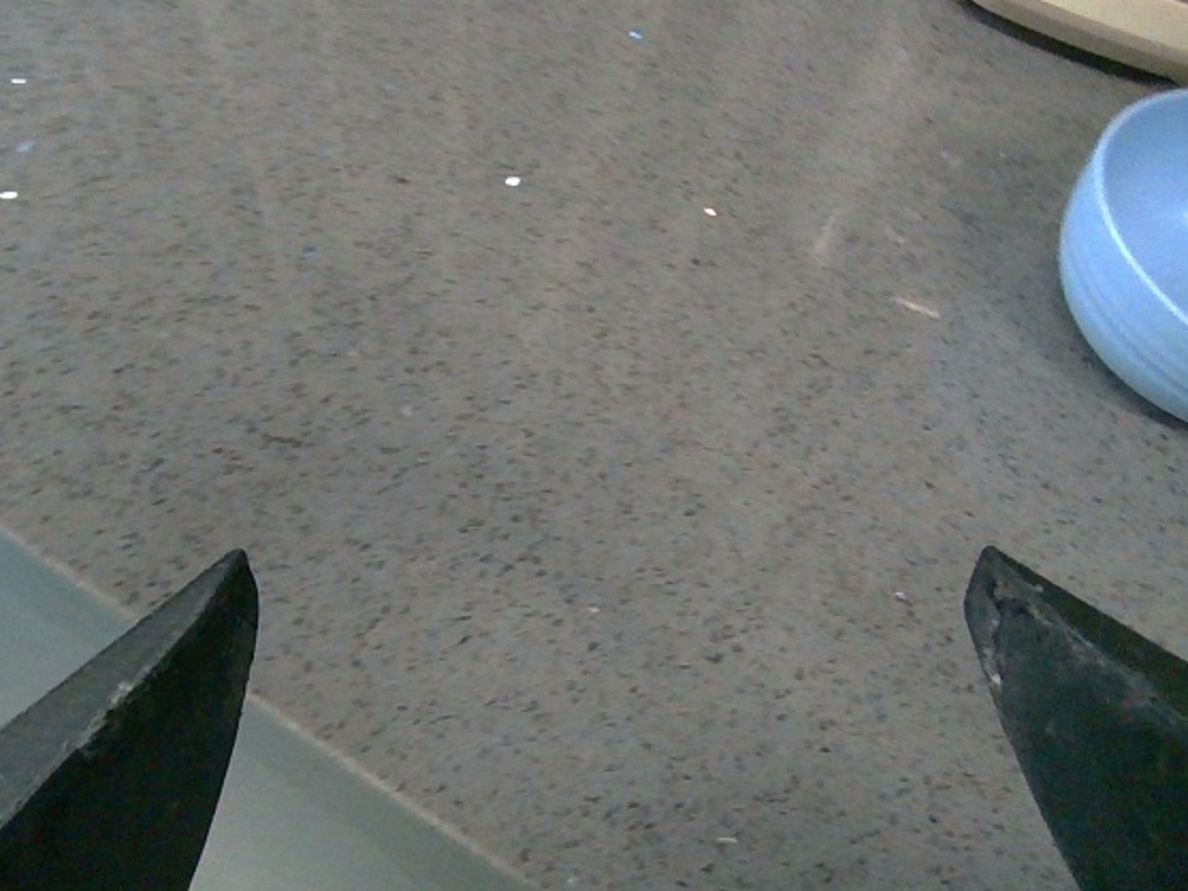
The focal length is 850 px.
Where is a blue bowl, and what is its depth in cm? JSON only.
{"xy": [1108, 248], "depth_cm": 25.9}
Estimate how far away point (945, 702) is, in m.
0.235
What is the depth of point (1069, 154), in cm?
36.3
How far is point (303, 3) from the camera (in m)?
0.370
